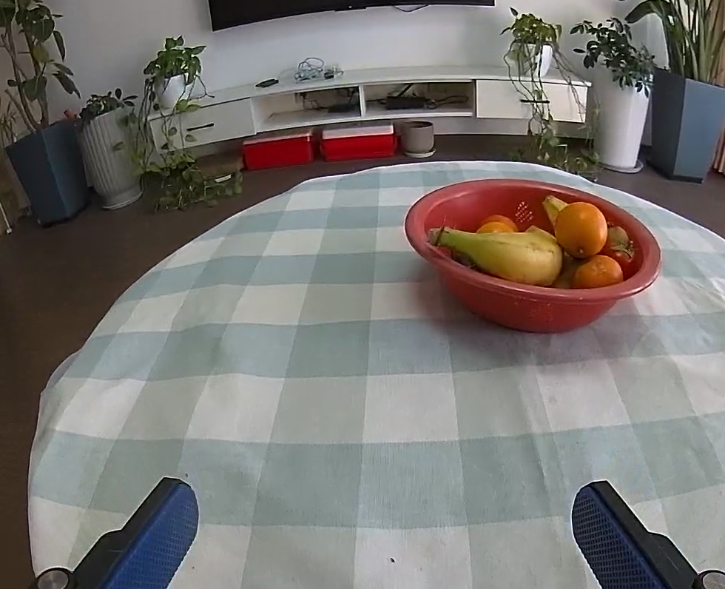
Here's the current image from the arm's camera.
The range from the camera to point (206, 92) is 6.9 feet.
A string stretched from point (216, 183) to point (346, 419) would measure 6.4 feet.
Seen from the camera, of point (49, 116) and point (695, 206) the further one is point (49, 116).
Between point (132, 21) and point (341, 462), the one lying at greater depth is point (132, 21).
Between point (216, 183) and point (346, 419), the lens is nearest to point (346, 419).
